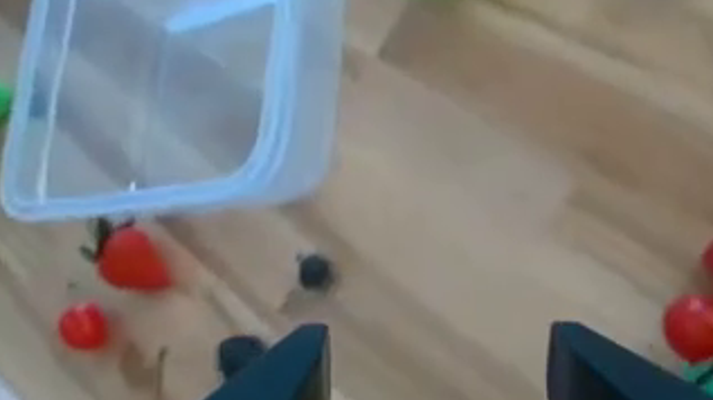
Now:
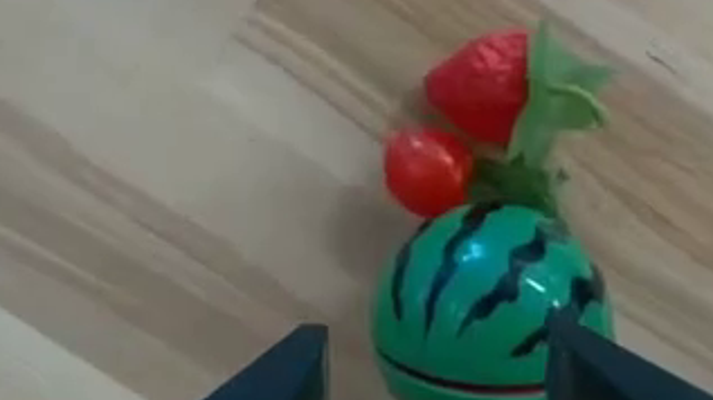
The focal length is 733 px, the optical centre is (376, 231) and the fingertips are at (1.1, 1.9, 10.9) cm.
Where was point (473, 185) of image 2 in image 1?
out of view
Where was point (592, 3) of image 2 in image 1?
out of view
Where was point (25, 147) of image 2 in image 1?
[404, 311]
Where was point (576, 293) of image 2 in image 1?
out of view
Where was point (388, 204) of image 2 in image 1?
[669, 354]
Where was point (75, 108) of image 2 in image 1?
[438, 285]
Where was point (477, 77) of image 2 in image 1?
out of view
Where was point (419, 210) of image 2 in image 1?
[691, 359]
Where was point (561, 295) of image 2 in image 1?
out of view
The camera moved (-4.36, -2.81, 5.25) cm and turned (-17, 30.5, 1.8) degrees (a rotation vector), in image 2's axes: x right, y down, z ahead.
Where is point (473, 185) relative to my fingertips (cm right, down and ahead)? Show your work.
Match in image 1: out of view, so can't triangulate
Depth by eye ≈ 21.2 cm
Right of the camera = (x - centre x) * depth / focal length = (473 - 376) * 21.2 / 733 = 2.8 cm
Down from the camera = (y - centre y) * depth / focal length = (185 - 231) * 21.2 / 733 = -1.3 cm
Offset = (right, down, depth) - fingertips = (2.8, -1.3, 21.2) - (1.1, 1.9, 10.9) = (1.7, -3.2, 10.3) cm
Between the fingers? no
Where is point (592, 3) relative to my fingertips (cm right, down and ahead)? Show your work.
Match in image 1: out of view, so can't triangulate
Depth by eye ≈ 21.5 cm
Right of the camera = (x - centre x) * depth / focal length = (592 - 376) * 21.5 / 733 = 6.3 cm
Down from the camera = (y - centre y) * depth / focal length = (3 - 231) * 21.5 / 733 = -6.7 cm
Offset = (right, down, depth) - fingertips = (6.3, -6.7, 21.5) - (1.1, 1.9, 10.9) = (5.2, -8.6, 10.6) cm
Between the fingers? no
